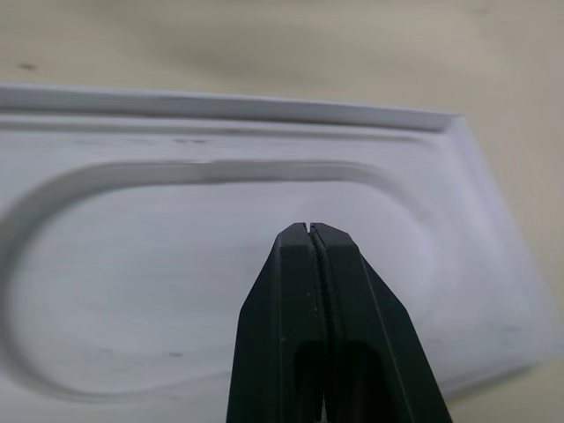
Can you tell how far point (316, 298) is from the camera? ~2.5 in.
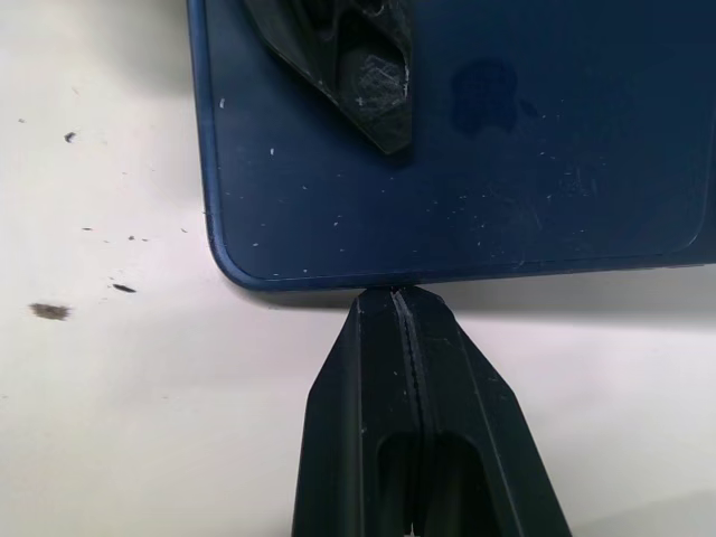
Can you tell how far point (417, 147) is from the camera? ~3.7 in.
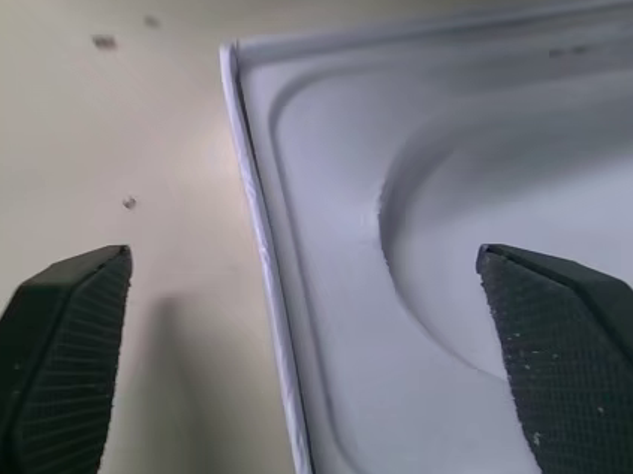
Can you tell how far point (340, 302) is from the camera? ~4.3 in.
